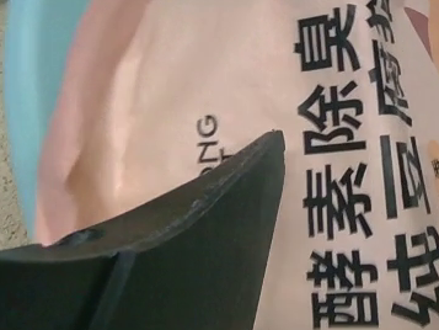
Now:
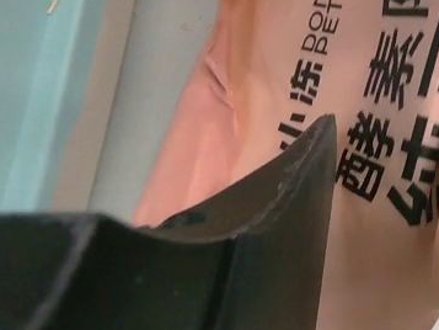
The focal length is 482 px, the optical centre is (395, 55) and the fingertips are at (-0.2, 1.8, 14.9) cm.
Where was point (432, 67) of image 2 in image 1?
[392, 190]
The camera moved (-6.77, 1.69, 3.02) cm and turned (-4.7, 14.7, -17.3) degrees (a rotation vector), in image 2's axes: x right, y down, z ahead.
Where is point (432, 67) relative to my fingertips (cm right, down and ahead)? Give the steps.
Match in image 1: (392, 190)
Lens distortion: small
With the camera's turn undone = (392, 190) rotated by (4.7, -14.7, 17.3) degrees = (233, 128)
Disparity in x = 233 - 432 = -199 px
Pixels from centre = 233 - 395 = -162 px
Depth = (focal length * move right - pixels from centre * move ahead) / disparity = (482 * (-6.77) - (-162) * 3.02) / (-199) = (-3263.14 - (-489.24)) / (-199) = -2773.9 / (-199) = 13.9 cm
Right of the camera = (x - centre x) * depth / focal length = (432 - 395) * 13.9 / 482 = 1.1 cm
Down from the camera = (y - centre y) * depth / focal length = (67 - 55) * 13.9 / 482 = 0.3 cm
From the fingertips = (right, down, depth) - fingertips = (1.1, 0.3, 13.9) - (-0.2, 1.8, 14.9) = (1.3, -1.5, -1.0) cm
Is that point where the fingertips would close? maybe
